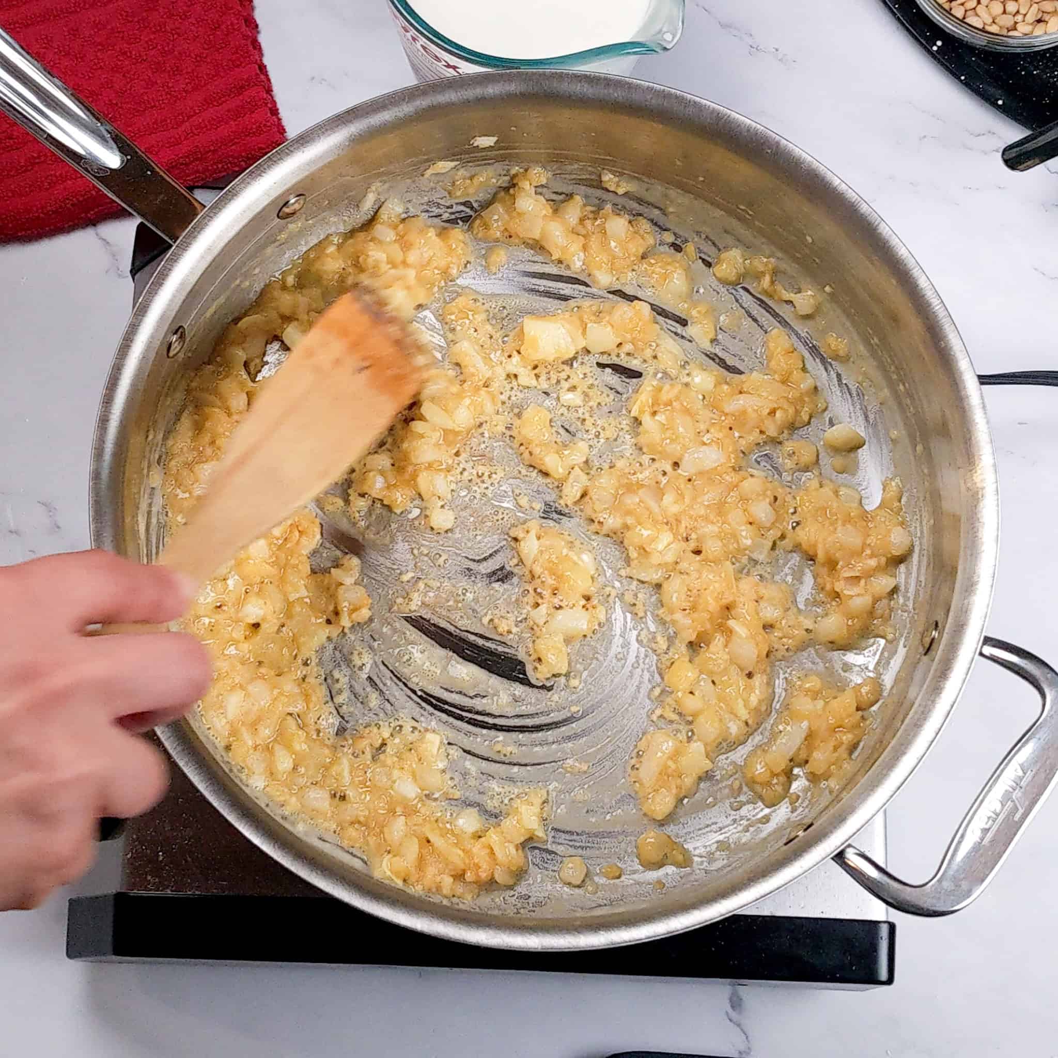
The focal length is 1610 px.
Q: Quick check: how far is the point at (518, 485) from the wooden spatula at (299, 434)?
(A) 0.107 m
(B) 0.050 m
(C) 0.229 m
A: (A)
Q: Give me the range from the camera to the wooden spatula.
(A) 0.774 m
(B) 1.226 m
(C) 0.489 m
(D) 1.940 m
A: (C)
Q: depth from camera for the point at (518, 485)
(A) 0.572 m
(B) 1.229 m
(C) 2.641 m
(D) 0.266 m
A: (A)
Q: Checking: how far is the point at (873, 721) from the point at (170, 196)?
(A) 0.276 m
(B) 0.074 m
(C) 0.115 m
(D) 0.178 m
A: (A)
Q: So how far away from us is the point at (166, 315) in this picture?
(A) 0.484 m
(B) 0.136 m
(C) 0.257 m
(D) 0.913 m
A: (A)
